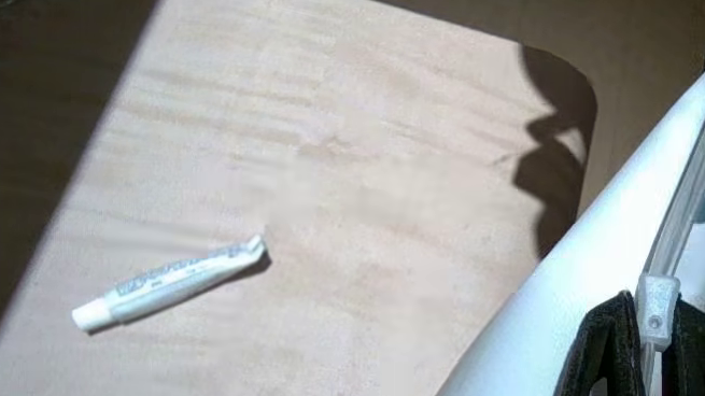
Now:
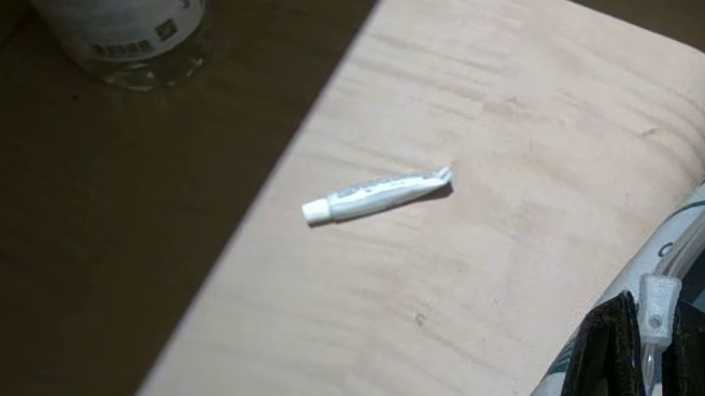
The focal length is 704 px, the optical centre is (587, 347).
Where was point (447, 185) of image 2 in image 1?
[262, 258]
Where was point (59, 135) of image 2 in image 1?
out of view
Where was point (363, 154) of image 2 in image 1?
[149, 230]
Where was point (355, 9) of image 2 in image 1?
[116, 39]
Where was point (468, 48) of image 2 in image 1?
[270, 78]
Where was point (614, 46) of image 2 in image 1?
[449, 58]
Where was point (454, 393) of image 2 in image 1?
out of view
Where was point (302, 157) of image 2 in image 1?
[69, 243]
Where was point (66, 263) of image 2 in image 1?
out of view
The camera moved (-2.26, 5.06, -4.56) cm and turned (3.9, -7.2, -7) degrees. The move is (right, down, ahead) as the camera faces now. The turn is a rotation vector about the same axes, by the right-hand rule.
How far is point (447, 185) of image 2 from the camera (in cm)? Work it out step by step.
Same point in image 1: (262, 258)
Lens distortion: small
With the camera's turn undone = (262, 258) rotated by (-3.9, 7.2, 7) degrees = (375, 278)
Shift in y = 278 − 185 = 93 px
Pixels from centre = 278 − 347 = -69 px
Depth = (focal length × move down − pixels from centre × move ahead) / shift = (704 × 5.06 − (-69) × (-4.56)) / 93 = (3562.24 − 314.64) / 93 = 3247.6 / 93 = 34.9 cm
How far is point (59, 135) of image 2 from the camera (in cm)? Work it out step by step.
Same point in image 1: out of view, so can't triangulate
Depth ≈ 33.2 cm
